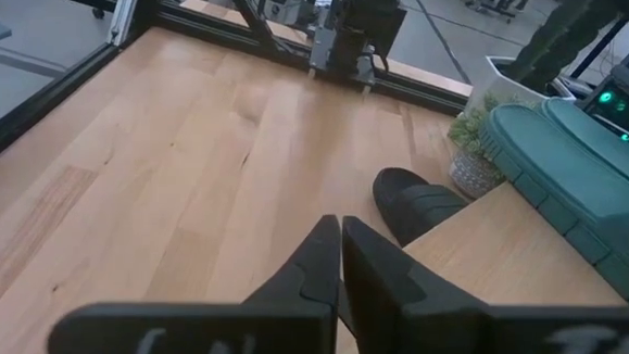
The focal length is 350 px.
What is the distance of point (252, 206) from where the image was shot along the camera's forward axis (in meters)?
0.386

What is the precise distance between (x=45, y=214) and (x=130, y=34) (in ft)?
1.295

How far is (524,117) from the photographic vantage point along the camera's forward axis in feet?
1.047

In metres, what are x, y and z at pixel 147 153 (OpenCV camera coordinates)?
(-0.193, -0.027, 0.398)

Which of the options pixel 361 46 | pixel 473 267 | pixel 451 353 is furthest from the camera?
pixel 361 46

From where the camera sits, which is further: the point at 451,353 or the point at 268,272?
the point at 268,272

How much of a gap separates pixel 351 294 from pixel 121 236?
0.296 meters

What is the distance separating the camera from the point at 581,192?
0.259 m

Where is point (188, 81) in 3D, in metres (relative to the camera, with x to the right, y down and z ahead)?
(-0.194, -0.146, 0.532)

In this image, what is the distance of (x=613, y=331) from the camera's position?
0.112ft

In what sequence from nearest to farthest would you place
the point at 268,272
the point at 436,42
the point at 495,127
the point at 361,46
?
the point at 495,127 → the point at 268,272 → the point at 361,46 → the point at 436,42

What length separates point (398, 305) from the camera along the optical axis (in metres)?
0.057

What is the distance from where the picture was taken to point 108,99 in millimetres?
448

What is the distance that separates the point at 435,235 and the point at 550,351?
0.648 ft

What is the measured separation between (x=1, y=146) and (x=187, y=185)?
0.614 feet

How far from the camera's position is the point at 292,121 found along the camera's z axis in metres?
0.535

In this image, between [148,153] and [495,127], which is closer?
[495,127]

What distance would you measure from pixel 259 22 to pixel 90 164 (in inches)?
15.80

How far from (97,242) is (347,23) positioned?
49.9cm

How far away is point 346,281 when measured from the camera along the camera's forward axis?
0.092 m

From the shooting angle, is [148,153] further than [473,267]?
Yes

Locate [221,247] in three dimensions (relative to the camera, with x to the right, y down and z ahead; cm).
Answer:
(-9.1, 6.8, 33.7)

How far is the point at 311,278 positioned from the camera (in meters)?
0.065
